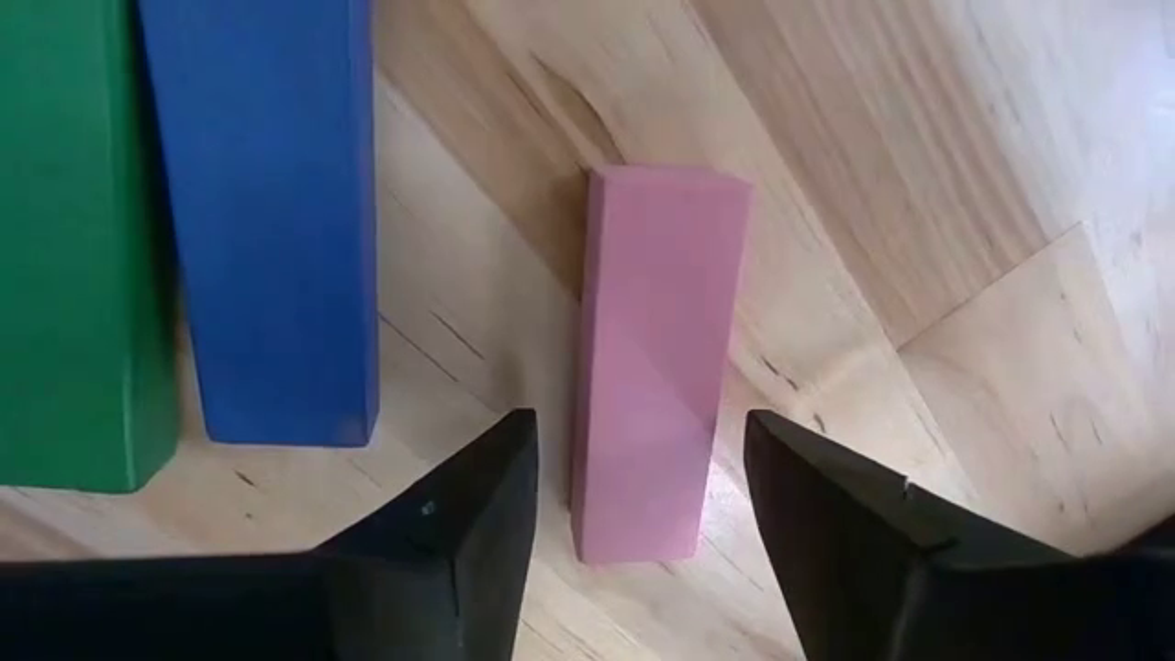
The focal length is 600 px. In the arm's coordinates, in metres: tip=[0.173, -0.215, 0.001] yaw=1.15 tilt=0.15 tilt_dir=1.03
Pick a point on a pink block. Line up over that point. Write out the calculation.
Pink block: pixel (652, 349)
Where the gripper would land: (659, 432)
Offset right in the picture ≈ -0.002 m
Offset up in the picture ≈ 0.018 m
Picture right, in the arm's axes = (cos(yaw), sin(yaw)) = (cos(1.15), sin(1.15)) = (0.408, 0.913)
Picture up, in the arm's axes = (-sin(yaw), cos(yaw)) = (-0.913, 0.408)
Move = offset right × picture right + offset up × picture up = -0.002 × (0.408, 0.913) + 0.018 × (-0.913, 0.408) = (-0.017, 0.006) m
New position = tip + move = (0.173, -0.215) + (-0.017, 0.006) = (0.156, -0.209) m
Length of the move = √((-0.017)² + 0.006²) = 0.018 m
Lined up before the move (within 0.02 m)? 0.018 < 0.02, so yes
